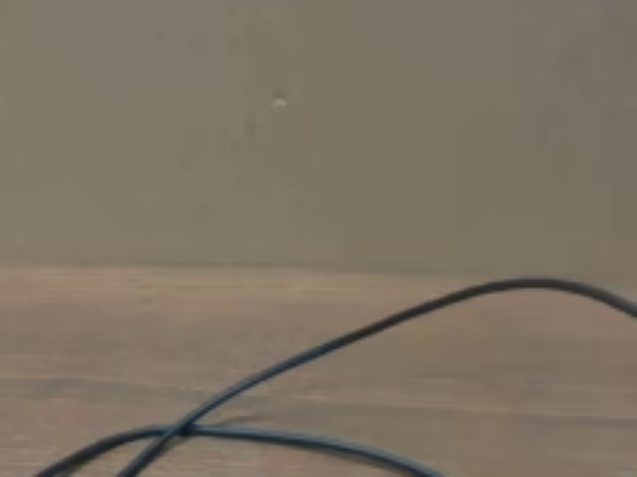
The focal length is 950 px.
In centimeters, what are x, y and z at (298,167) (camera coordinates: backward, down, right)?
(-62.3, -4.5, -1.6)

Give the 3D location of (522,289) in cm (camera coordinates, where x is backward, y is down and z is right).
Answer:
(-64.0, 3.4, 12.5)

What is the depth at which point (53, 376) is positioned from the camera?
49.3 cm

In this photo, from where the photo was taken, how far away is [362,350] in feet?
1.801

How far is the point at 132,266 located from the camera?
63.0 cm

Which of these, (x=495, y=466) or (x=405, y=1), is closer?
(x=495, y=466)

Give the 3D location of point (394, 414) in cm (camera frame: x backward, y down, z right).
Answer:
(-48.9, 8.9, 3.6)

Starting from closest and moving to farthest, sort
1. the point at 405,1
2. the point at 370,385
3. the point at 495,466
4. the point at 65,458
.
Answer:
1. the point at 65,458
2. the point at 495,466
3. the point at 370,385
4. the point at 405,1

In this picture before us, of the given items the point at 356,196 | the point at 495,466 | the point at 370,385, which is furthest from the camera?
the point at 356,196

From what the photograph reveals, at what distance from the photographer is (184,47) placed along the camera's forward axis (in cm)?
59.1

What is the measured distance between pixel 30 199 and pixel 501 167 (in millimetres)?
305

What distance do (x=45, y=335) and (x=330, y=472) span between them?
0.197 m

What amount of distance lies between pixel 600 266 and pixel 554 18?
16.5 cm

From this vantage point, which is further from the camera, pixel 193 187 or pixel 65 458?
pixel 193 187

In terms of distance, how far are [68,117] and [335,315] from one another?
0.697 feet

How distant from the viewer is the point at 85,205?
62.1cm

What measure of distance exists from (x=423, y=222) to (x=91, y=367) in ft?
0.813

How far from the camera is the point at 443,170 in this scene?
63.1 cm

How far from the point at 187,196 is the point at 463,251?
0.184 metres

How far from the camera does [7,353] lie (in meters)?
0.512

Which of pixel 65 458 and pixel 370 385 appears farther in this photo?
pixel 370 385

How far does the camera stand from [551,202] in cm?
64.3

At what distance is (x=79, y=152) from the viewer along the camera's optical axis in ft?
1.994
